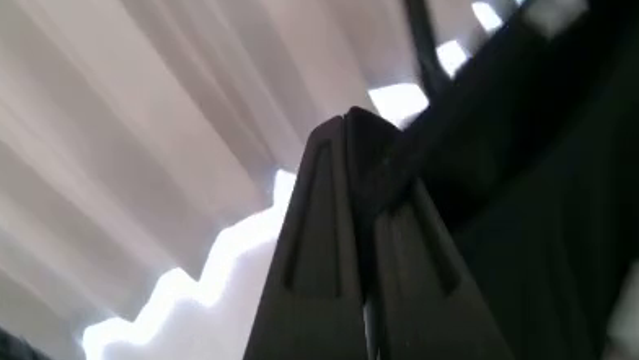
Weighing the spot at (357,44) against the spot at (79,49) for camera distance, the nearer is the spot at (79,49).
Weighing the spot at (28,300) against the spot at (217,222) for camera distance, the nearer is the spot at (28,300).
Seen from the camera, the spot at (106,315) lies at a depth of 4.4ft.
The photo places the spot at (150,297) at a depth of 4.5ft.
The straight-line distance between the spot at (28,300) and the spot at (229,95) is 2.2ft.
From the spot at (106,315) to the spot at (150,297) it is 0.4ft.
